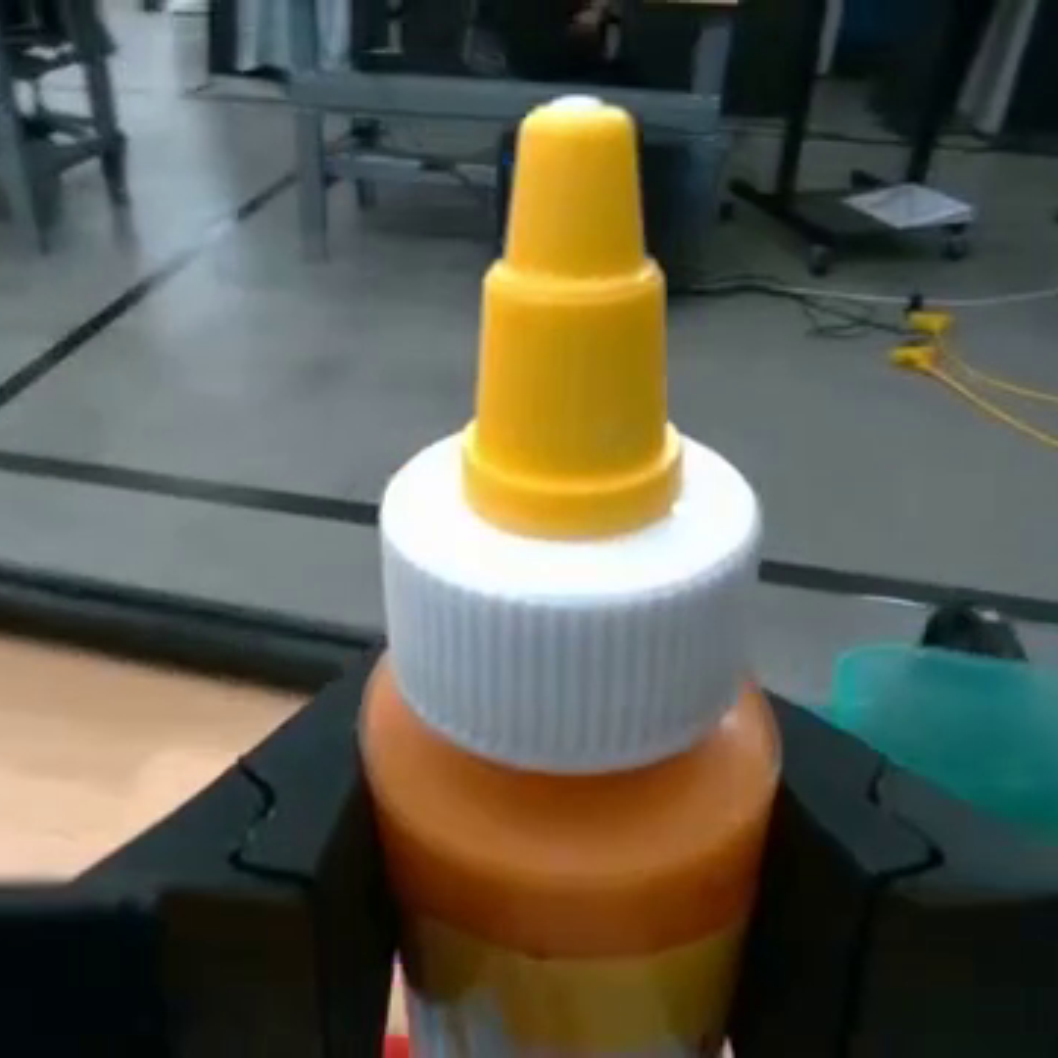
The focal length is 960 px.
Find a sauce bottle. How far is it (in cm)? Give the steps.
Pixel: (562, 730)
Opposite edges: (386, 576), (750, 576)
Apparent size = 750 - 386 = 364 px
Physical size: about 2.6 cm
Depth = focal length * physical size / apparent size = 960 * 2.6 / 364 = 6.9 cm
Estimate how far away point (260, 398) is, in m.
2.255
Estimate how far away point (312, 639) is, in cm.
32.5
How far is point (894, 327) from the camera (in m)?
2.658
